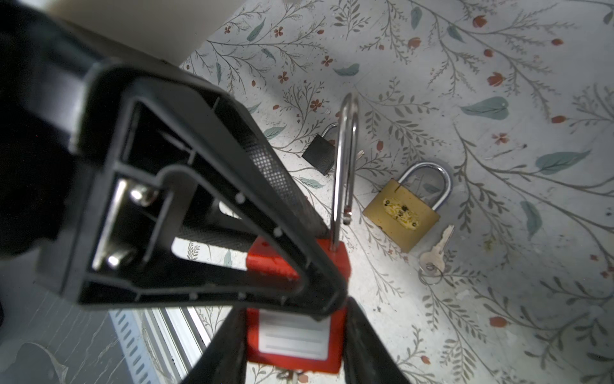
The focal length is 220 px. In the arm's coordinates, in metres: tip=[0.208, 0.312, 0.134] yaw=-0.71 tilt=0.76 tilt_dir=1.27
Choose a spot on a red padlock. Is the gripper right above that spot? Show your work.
Red padlock: at (295, 335)
Where the gripper would land: (293, 310)
Offset right in the picture ~ 0.005 m
Offset up in the picture ~ -0.005 m
Picture right, in the arm's axes = (cos(yaw), sin(yaw)) = (cos(-0.71), sin(-0.71)) = (0.758, -0.652)
Picture up, in the arm's axes = (-sin(yaw), cos(yaw)) = (0.652, 0.758)
Move = offset right * picture right + offset up * picture up = 0.005 * (0.758, -0.652) + (-0.005) * (0.652, 0.758) = (0.001, -0.007) m
Goal = tip + move = (0.208, 0.312) + (0.001, -0.007) = (0.209, 0.305) m
Distance to move = sqrt(0.001**2 + (-0.007)**2) = 0.007 m
Lined up (within 0.02 m)? 0.007 < 0.02, so yes
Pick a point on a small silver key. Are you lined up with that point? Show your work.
Small silver key: at (435, 253)
Where the gripper would land: (293, 310)
Offset right in the picture ~ 0.082 m
Offset up in the picture ~ 0.016 m
Picture right, in the arm's axes = (cos(yaw), sin(yaw)) = (cos(-0.71), sin(-0.71)) = (0.758, -0.652)
Picture up, in the arm's axes = (-sin(yaw), cos(yaw)) = (0.652, 0.758)
Move = offset right * picture right + offset up * picture up = 0.082 * (0.758, -0.652) + 0.016 * (0.652, 0.758) = (0.073, -0.041) m
Goal = tip + move = (0.208, 0.312) + (0.073, -0.041) = (0.281, 0.271) m
Distance to move = sqrt(0.073**2 + (-0.041)**2) = 0.084 m
Lined up (within 0.02 m)? 0.084 >= 0.02, so no
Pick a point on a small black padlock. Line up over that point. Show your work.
Small black padlock: at (320, 152)
Where the gripper would land: (293, 310)
Offset right in the picture ~ -0.012 m (measured in the arm's xy plane; from this camera angle, the point appears right of the landing spot)
Offset up in the picture ~ 0.109 m
Picture right, in the arm's axes = (cos(yaw), sin(yaw)) = (cos(-0.71), sin(-0.71)) = (0.758, -0.652)
Picture up, in the arm's axes = (-sin(yaw), cos(yaw)) = (0.652, 0.758)
Move = offset right * picture right + offset up * picture up = -0.012 * (0.758, -0.652) + 0.109 * (0.652, 0.758) = (0.062, 0.090) m
Goal = tip + move = (0.208, 0.312) + (0.062, 0.090) = (0.270, 0.402) m
Distance to move = sqrt(0.062**2 + 0.090**2) = 0.109 m
Already lined up (within 0.02 m)? 0.109 >= 0.02, so no
